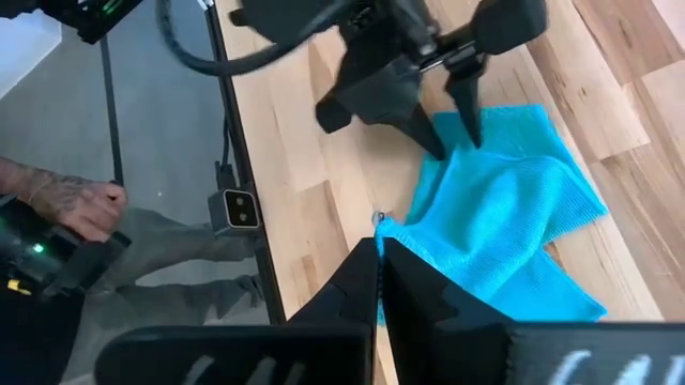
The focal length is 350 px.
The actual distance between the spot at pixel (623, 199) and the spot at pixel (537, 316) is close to 11 cm.
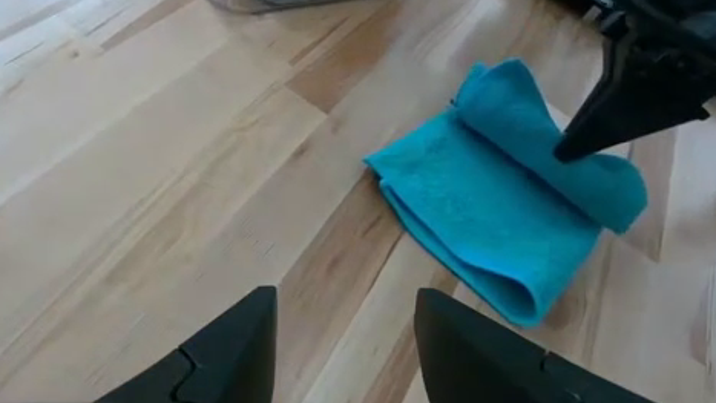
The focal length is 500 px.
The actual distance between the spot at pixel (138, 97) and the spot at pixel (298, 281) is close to 15 cm.
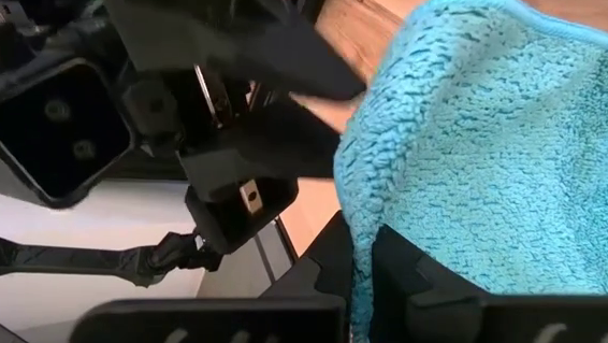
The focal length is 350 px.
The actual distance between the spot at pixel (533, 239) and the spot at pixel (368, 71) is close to 27 cm.
